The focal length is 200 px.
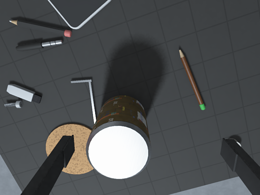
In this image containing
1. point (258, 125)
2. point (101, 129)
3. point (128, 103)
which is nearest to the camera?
point (101, 129)

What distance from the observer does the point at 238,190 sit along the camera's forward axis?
4.911 ft

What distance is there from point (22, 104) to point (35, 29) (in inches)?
4.66

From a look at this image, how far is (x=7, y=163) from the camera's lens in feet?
1.175

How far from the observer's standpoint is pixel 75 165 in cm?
35.3

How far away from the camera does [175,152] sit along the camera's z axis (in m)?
0.349

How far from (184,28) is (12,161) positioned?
1.176 ft

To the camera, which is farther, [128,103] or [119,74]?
[119,74]

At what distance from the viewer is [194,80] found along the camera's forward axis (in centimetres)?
30.7

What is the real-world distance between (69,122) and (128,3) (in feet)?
0.672

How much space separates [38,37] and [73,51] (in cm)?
5.4

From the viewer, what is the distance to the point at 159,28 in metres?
0.292

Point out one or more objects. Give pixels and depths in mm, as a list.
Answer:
- bolt [16, 104]: 315 mm
- pen [191, 80]: 306 mm
- coaster [80, 141]: 340 mm
- plug [37, 45]: 291 mm
- can [119, 139]: 220 mm
- hex key [91, 93]: 315 mm

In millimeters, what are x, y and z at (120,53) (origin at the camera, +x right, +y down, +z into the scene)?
(-14, -66, 302)

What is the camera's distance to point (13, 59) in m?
0.307

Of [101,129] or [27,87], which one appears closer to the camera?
[101,129]

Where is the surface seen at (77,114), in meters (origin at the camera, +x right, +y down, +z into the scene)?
(-0.085, 0.027, 0.331)

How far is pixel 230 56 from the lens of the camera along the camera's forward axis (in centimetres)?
30.2
